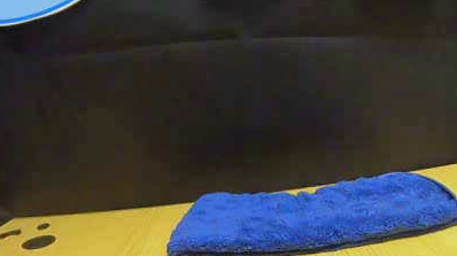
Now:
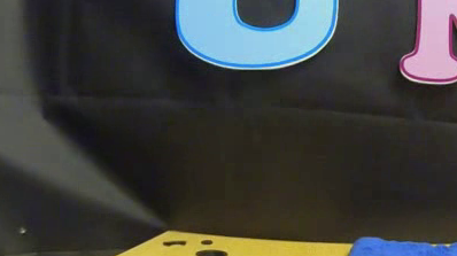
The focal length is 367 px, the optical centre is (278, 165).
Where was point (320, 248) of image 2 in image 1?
[160, 214]
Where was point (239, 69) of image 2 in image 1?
[20, 23]
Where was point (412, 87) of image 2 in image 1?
[230, 1]
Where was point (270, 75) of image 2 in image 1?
[56, 21]
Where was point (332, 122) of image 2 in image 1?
[134, 62]
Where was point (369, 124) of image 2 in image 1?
[180, 56]
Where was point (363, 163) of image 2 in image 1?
[183, 105]
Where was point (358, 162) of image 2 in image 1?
[177, 105]
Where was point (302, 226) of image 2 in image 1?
[136, 192]
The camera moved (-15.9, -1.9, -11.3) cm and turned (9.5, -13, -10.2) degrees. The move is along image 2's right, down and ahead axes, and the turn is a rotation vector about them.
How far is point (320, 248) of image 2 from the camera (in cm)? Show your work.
In image 1: (160, 214)
Lens distortion: too large to triangulate
Estimated depth ≈ 67.3 cm
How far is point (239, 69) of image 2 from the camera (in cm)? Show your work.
In image 1: (20, 23)
Lens distortion: too large to triangulate
Estimated depth ≈ 62.5 cm
